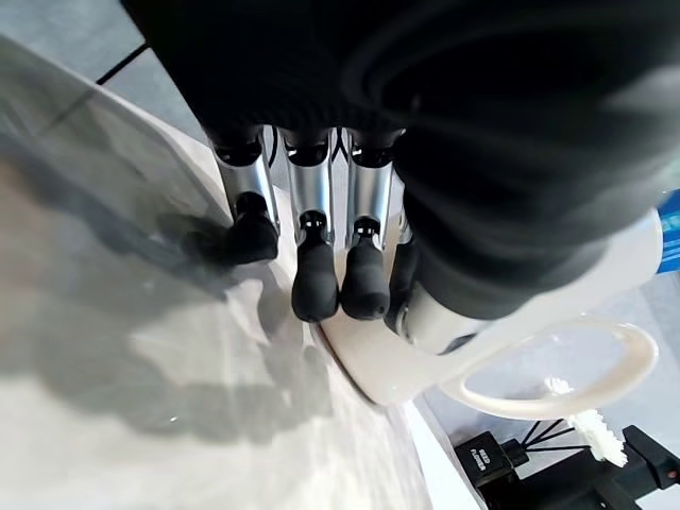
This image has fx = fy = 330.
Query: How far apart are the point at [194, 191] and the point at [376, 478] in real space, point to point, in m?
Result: 0.131
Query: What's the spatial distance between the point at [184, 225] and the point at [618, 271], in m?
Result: 0.164
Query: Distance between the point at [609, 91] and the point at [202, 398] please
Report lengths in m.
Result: 0.087
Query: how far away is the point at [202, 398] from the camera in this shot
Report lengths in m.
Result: 0.073
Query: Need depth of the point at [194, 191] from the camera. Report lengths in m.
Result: 0.133
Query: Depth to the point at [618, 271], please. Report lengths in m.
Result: 0.132
